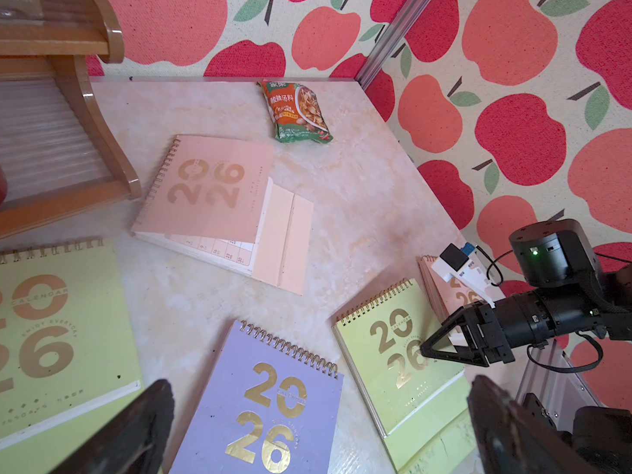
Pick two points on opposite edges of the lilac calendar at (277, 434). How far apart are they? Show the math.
Physical span ≈ 14.5 cm
Endpoints: (200, 402), (329, 457)
Apparent span = √((329 - 200)² + (457 - 402)²) = 140 px
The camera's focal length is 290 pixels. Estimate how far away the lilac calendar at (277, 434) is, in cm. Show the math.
Distance from the camera = focal length · physical span / apparent span = 290 · 14.5 / 140 = 30.0 cm
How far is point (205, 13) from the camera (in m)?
0.432
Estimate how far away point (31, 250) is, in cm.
26.4
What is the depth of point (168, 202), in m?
0.332
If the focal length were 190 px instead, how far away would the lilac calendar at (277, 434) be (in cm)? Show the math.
Distance from the camera = focal length · physical span / apparent span = 190 · 14.5 / 140 = 19.7 cm
